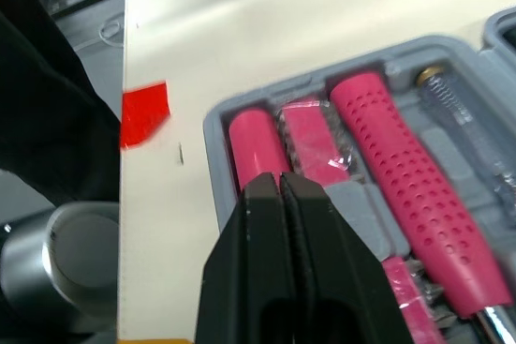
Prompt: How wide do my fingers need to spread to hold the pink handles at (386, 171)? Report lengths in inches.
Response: 0.8

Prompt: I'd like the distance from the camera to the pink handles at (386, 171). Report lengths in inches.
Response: 5.1

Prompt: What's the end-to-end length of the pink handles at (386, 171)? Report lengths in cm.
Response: 9.4

